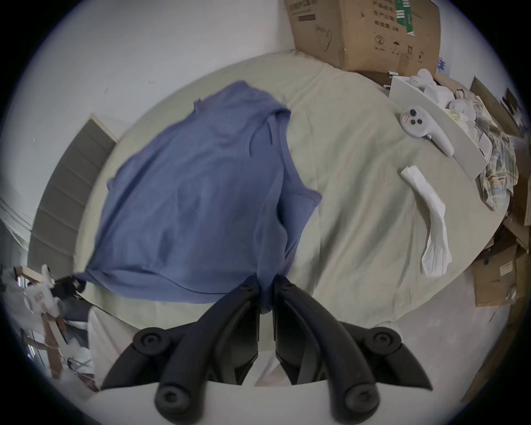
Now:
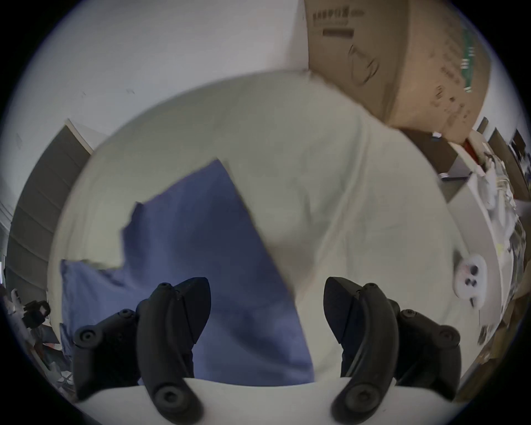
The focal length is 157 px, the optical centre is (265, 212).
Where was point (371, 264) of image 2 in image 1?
[318, 106]
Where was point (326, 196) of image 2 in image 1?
[294, 92]
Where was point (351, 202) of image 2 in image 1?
[306, 92]
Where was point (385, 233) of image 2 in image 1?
[327, 98]
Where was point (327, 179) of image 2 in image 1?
[295, 88]
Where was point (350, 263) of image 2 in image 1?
[306, 106]
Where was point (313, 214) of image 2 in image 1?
[287, 97]
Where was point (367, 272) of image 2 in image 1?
[316, 107]
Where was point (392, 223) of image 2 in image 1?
[332, 96]
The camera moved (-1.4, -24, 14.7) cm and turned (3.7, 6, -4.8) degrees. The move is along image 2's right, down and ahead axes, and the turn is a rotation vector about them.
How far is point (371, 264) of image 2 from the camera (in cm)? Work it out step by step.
Match in image 1: (318, 106)
Lens distortion: too large to triangulate
Estimated depth ~ 13.2 cm
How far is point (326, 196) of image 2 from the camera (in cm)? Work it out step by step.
Match in image 1: (294, 92)
Lens distortion: too large to triangulate
Estimated depth ~ 17.5 cm
